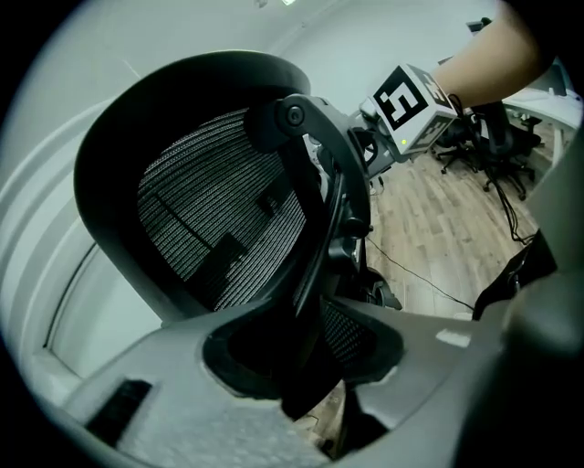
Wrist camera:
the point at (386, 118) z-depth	4.0 in
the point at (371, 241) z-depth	48.9 in
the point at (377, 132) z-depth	5.5 in
